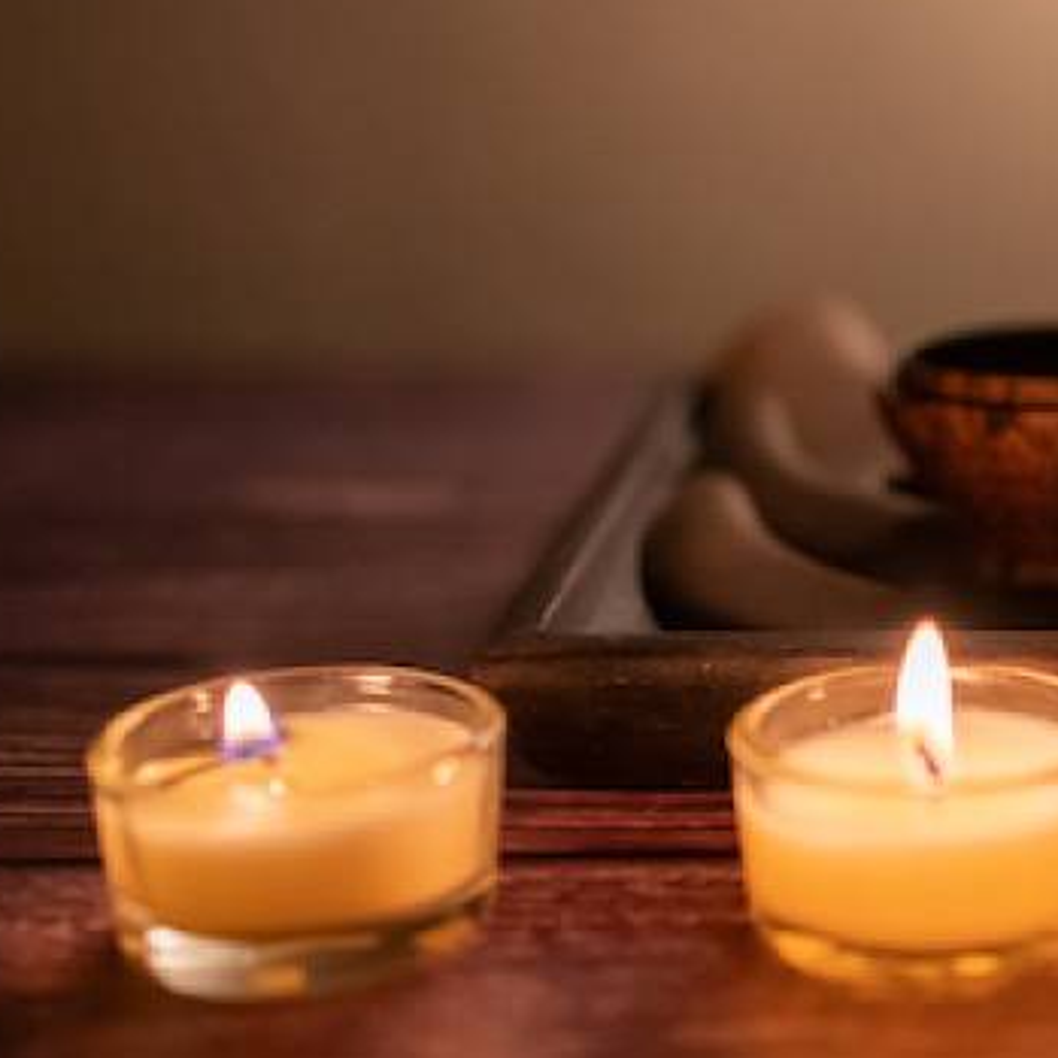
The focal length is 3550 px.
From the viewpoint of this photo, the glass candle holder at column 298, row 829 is 47.6 cm away.
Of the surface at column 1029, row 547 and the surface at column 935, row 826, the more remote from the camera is the surface at column 1029, row 547.
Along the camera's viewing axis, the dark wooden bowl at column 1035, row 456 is 60.5 cm out.
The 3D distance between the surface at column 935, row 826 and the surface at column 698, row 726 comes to 7.1 cm.
